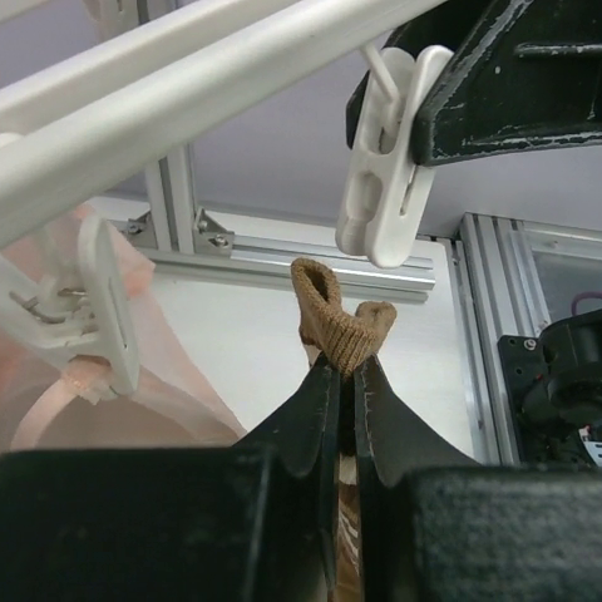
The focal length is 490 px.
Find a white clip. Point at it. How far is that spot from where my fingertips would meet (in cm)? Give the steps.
Where the fingertips would meet: pixel (346, 365), depth: about 14.9 cm
White clip: pixel (381, 163), depth: about 11.6 cm
Ahead = object depth - fingertip depth = 11.6 - 14.9 = -3.3 cm
Right of the fingertips: about 0.8 cm
Down from the fingertips: about -5.2 cm
Straight-line distance = sqrt(ahead^2 + right^2 + down^2) = sqrt((-3.3)^2 + 0.8^2 + (-5.2)^2) = 6.2 cm
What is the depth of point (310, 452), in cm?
7.5
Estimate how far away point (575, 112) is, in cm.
13.0
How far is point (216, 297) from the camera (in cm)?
55.6
